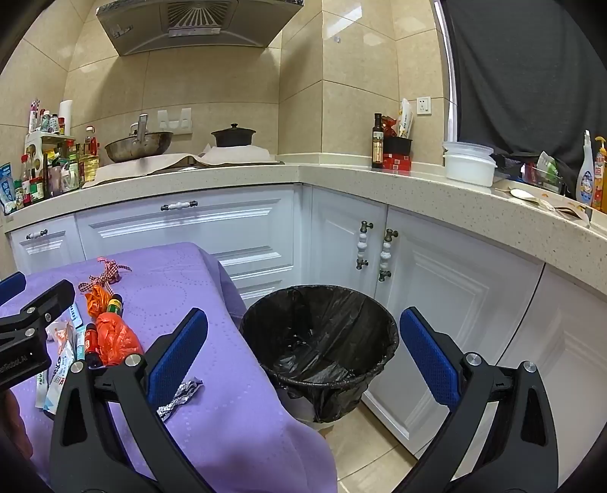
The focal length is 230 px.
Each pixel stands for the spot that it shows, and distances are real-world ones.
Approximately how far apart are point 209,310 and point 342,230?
1.420 ft

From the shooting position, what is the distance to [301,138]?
994 millimetres

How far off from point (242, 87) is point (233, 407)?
4.521ft

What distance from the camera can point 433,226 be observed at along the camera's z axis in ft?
1.23

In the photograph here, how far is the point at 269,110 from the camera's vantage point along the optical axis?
116.9 cm

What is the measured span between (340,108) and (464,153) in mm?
534

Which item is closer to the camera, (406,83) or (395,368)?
(395,368)

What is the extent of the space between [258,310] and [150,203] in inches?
18.88

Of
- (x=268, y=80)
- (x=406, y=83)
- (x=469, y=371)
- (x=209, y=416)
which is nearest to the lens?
(x=469, y=371)

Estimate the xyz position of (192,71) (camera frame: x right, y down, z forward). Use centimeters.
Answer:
(-60.3, -93.3, 89.3)

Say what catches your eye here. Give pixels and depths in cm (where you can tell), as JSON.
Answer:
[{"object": "dark bottle", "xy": [377, 142], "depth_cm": 84.4}, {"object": "speckled L-shaped counter", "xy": [341, 178], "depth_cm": 55.9}, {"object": "black-lined bin", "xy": [321, 341], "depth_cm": 48.5}, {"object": "foil wrapper", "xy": [180, 396]}, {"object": "table", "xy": [189, 276], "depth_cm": 38.1}]

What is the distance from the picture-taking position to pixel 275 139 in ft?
4.09

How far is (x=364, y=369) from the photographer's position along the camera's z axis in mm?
413

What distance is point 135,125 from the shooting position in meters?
0.69

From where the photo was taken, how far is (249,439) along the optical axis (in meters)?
0.14

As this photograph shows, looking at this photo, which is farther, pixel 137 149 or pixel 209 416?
pixel 137 149

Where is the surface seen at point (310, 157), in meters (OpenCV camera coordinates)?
(0.022, -0.366, 0.925)

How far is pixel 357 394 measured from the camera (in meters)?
0.31
